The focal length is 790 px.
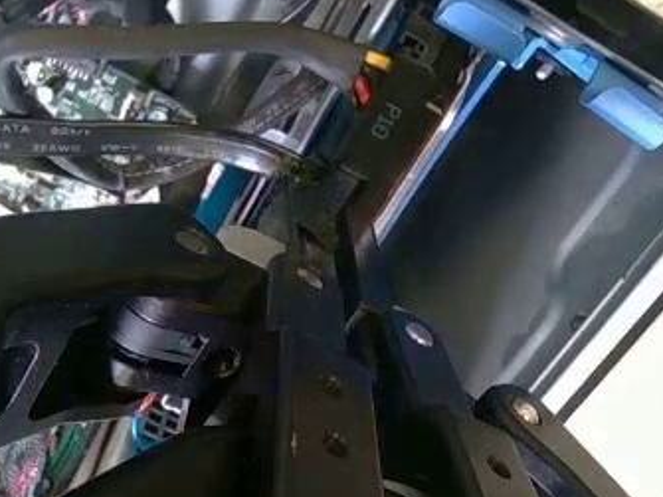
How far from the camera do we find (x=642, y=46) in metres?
0.145

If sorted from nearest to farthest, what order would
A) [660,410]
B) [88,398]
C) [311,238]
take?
[88,398] < [311,238] < [660,410]

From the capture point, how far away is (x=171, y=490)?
7.6 cm

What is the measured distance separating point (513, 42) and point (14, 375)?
99 mm

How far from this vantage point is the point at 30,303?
0.084 metres

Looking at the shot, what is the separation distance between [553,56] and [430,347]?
8.4 cm

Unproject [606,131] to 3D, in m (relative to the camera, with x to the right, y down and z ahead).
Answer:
(0.069, -0.029, 0.201)

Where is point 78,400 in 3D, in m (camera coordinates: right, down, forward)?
(-0.033, 0.020, 0.101)

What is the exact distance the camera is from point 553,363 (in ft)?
0.559

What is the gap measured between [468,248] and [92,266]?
16.1cm

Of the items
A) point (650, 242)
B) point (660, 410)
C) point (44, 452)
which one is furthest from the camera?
point (660, 410)

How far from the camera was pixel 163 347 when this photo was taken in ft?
0.348

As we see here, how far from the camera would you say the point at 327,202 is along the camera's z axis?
0.486 ft

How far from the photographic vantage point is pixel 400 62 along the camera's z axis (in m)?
0.143

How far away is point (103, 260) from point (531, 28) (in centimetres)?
9.1

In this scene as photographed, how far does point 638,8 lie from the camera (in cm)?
13.6

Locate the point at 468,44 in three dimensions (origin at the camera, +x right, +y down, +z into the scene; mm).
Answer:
(26, -38, 150)

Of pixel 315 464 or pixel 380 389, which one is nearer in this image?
pixel 315 464

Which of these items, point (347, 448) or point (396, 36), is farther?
point (396, 36)

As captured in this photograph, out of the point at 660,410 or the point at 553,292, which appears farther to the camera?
the point at 660,410

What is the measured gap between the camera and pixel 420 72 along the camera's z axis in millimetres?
143

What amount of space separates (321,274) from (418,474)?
1.45 inches
